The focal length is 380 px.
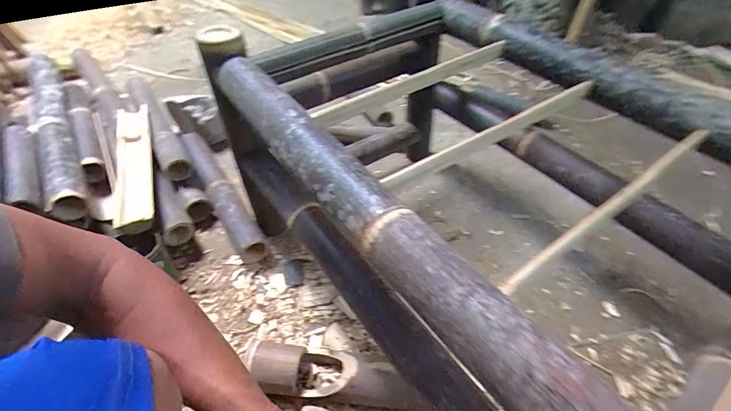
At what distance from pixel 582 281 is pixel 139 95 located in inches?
50.34

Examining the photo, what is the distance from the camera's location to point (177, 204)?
861 mm

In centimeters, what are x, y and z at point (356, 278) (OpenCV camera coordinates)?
(-1.2, 10.2, 52.4)

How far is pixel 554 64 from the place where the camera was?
2.046ft

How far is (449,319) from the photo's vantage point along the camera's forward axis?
0.30m

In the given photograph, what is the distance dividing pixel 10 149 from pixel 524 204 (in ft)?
3.78

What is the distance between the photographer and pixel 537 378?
25.0 centimetres

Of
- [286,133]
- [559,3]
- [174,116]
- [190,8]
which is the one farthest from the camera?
[190,8]

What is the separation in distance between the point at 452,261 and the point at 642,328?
63.0 centimetres

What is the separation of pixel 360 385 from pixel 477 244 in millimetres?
424

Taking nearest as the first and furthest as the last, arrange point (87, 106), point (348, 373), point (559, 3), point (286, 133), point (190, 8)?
1. point (286, 133)
2. point (348, 373)
3. point (87, 106)
4. point (559, 3)
5. point (190, 8)

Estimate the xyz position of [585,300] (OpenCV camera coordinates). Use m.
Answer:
(0.442, 0.192, 0.757)

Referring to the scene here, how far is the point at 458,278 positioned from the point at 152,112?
100.2 centimetres

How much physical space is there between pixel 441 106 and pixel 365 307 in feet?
2.11

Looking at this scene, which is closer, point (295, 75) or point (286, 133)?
point (286, 133)

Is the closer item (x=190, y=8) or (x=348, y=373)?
(x=348, y=373)

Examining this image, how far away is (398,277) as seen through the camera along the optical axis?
1.084 feet

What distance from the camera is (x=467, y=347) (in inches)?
11.14

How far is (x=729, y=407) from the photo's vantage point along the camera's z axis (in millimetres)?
258

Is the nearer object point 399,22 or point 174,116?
point 399,22

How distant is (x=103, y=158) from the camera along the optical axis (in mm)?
887

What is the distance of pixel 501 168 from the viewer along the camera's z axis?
40.71 inches

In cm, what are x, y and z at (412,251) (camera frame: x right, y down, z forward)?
(4.1, 4.0, 32.9)
